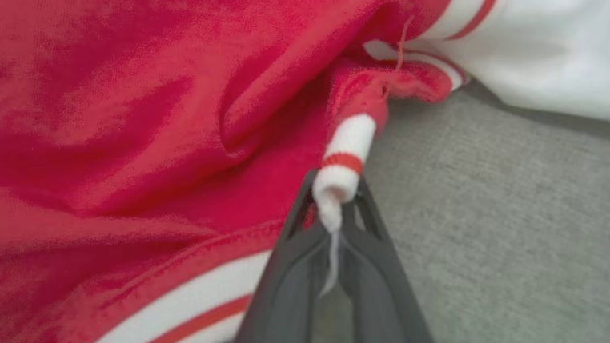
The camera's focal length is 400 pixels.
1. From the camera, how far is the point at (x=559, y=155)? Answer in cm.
11.9 centimeters
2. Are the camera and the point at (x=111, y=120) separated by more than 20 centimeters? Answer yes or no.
No
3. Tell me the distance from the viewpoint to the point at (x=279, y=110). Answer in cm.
11.8 centimeters
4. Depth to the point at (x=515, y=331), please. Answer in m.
0.092 meters
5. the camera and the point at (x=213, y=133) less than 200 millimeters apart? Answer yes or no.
Yes
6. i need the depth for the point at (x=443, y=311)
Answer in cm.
9.7 centimeters
